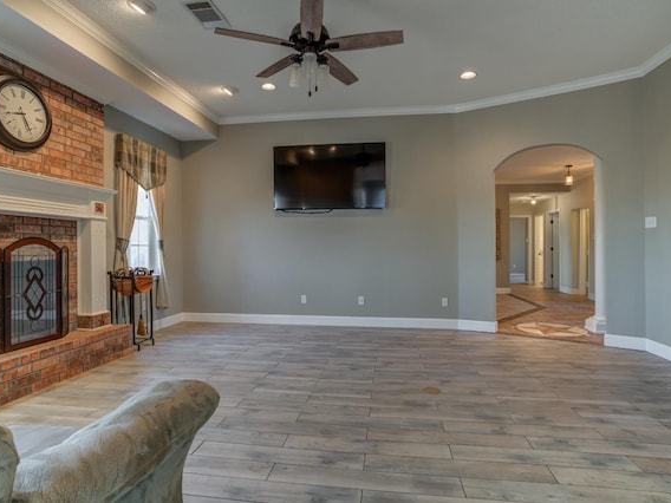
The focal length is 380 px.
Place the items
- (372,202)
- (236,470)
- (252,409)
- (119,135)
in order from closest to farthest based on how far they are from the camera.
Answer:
1. (236,470)
2. (252,409)
3. (119,135)
4. (372,202)

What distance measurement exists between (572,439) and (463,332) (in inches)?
109

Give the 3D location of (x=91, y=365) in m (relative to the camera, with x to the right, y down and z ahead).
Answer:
(-2.33, 1.09, 3.57)

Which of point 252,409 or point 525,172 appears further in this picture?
point 525,172

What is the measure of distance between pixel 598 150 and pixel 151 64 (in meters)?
5.02

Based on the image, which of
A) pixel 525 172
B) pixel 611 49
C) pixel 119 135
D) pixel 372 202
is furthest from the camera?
pixel 525 172

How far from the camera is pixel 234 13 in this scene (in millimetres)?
3079

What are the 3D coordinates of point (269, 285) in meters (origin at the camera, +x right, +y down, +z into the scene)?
(-0.98, 0.50, 5.62)

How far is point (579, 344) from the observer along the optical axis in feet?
14.8

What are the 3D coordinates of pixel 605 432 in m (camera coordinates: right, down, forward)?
(1.67, 1.12, 2.40)

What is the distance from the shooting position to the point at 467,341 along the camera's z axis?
4586 mm

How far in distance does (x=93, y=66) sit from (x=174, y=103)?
1172mm

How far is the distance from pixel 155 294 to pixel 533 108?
547 centimetres

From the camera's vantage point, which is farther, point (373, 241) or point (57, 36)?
point (373, 241)

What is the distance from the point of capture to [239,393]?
300 centimetres

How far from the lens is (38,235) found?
3.40m

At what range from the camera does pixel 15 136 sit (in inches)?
124

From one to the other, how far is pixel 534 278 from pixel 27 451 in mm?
12931

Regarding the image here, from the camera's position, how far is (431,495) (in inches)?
71.0

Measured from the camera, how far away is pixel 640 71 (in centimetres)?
419

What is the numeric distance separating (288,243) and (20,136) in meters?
3.25

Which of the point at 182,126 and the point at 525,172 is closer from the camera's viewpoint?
the point at 182,126

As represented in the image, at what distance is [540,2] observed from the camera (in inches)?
118
